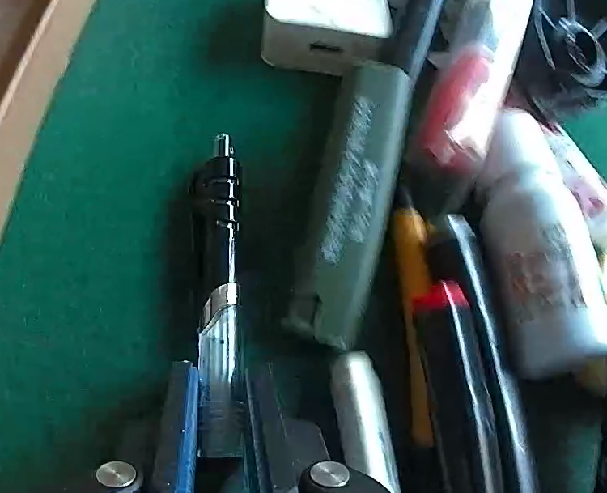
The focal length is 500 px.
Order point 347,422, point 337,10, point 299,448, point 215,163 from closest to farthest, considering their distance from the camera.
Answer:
point 299,448
point 347,422
point 215,163
point 337,10

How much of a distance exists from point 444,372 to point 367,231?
0.038 m

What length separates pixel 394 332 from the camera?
13.1 centimetres

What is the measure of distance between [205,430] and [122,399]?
2.2 cm

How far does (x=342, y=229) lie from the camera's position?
119mm

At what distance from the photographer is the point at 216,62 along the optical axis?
160mm

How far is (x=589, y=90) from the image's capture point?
144 millimetres

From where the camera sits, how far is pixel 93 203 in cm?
13.0

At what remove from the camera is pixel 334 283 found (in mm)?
116

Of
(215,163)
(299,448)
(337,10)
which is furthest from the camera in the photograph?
(337,10)

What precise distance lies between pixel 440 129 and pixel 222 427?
0.095 metres

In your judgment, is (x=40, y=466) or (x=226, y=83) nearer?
(x=40, y=466)

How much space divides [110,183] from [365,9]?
3.98 inches

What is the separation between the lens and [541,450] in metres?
0.126

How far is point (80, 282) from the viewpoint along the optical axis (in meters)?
0.120

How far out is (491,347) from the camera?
0.381 feet

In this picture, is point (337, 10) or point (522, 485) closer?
point (522, 485)

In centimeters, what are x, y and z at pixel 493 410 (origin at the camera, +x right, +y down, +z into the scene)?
(4.7, 3.8, 11.0)

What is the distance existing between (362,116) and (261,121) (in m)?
0.037

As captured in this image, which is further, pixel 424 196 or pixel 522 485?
pixel 424 196

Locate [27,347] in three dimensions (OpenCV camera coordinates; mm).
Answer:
(-68, 25, 109)

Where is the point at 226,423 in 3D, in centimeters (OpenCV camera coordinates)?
(-1.7, 4.0, 10.7)

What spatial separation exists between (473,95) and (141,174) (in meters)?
0.099
